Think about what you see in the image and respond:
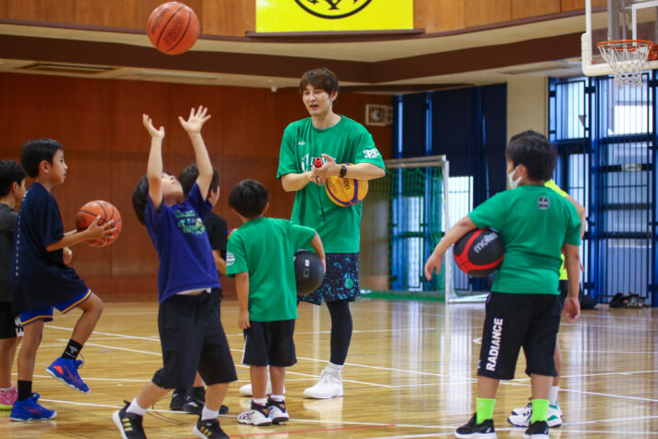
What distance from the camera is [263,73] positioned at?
13.7m

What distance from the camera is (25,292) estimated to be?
14.6 ft

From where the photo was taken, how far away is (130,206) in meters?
14.3

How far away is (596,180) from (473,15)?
142 inches

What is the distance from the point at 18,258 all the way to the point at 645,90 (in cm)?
1086

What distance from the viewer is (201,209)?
13.0ft

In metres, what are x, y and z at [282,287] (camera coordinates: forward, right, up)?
(4.33, -0.22, -0.33)

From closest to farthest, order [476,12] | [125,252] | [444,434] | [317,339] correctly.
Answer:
[444,434]
[317,339]
[476,12]
[125,252]

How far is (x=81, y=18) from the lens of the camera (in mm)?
11465

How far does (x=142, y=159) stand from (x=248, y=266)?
10736mm

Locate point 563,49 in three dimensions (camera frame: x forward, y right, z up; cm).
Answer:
(1199, 315, 228)

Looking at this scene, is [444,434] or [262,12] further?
[262,12]

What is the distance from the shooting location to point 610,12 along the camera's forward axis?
29.9 ft

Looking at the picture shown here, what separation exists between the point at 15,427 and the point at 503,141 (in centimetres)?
1167

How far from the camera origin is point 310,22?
39.4ft

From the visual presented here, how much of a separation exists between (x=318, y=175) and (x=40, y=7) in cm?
774

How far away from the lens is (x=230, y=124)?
597 inches

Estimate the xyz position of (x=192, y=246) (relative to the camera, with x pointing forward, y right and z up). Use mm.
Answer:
(3856, -589, -118)

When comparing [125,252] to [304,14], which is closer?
[304,14]

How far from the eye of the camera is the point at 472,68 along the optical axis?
1311 centimetres

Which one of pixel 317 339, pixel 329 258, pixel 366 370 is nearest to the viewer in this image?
pixel 329 258

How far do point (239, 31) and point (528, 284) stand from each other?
886 centimetres

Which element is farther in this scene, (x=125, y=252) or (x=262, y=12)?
(x=125, y=252)
